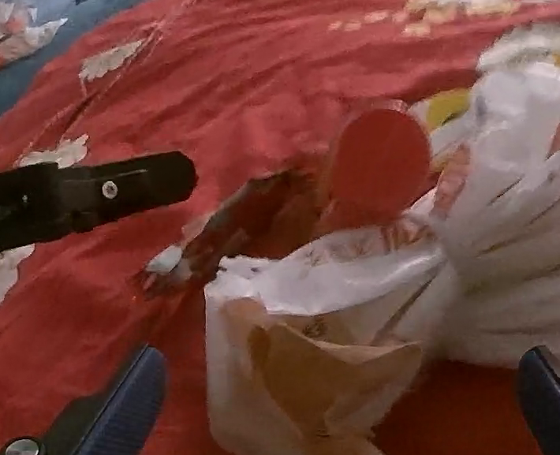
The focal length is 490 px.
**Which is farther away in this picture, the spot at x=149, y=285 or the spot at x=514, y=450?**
the spot at x=149, y=285

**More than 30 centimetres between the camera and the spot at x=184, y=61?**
yes

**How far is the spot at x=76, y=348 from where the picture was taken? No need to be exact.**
about 22 centimetres

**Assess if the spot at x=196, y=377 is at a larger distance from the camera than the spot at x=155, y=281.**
no

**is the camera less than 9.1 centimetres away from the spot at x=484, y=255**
no

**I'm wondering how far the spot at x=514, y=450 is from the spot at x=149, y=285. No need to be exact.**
about 17 centimetres

